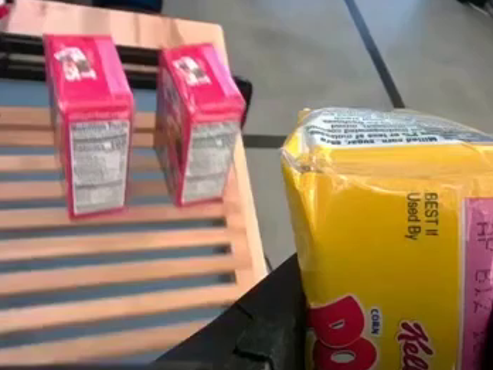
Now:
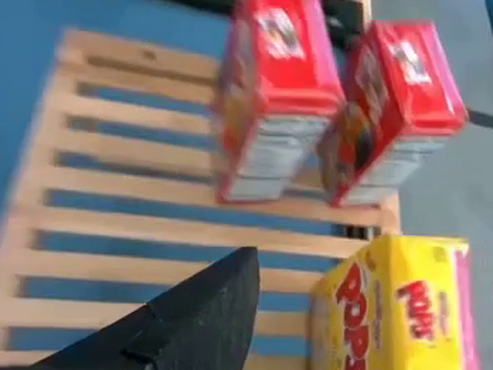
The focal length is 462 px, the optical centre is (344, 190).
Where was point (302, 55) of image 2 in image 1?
[94, 76]
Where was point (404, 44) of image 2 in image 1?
[186, 59]
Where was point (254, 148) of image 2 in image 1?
[75, 156]
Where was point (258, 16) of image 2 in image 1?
[56, 55]
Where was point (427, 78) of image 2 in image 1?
[205, 79]
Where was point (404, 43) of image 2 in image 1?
[186, 58]
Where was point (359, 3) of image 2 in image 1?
hidden
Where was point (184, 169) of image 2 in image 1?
[38, 199]
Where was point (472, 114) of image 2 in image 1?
hidden
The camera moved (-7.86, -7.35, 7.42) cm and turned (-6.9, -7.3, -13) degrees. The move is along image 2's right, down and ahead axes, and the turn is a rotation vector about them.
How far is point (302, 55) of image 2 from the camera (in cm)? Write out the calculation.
Same point in image 1: (94, 76)
Lens distortion: small
Without the rotation = (94, 76) rotated by (6.9, 7.3, 13) degrees = (193, -24)
Shift in x = 193 - 302 = -109 px
Pixels from centre = 193 - 344 = -151 px
Depth = (focal length * move right - pixels from centre * move ahead) / shift = (462 * (-7.86) - (-151) * 7.42) / (-109) = (-3631.32 - (-1120.42)) / (-109) = -2510.9 / (-109) = 23.0 cm
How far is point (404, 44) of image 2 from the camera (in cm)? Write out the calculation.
Same point in image 1: (186, 59)
Lens distortion: small
Without the rotation = (186, 59) rotated by (6.9, 7.3, 13) degrees = (283, -25)
Shift in x = 283 - 404 = -121 px
Pixels from centre = 283 - 344 = -61 px
Depth = (focal length * move right - pixels from centre * move ahead) / shift = (462 * (-7.86) - (-61) * 7.42) / (-121) = (-3631.32 - (-452.62)) / (-121) = -3178.7 / (-121) = 26.3 cm
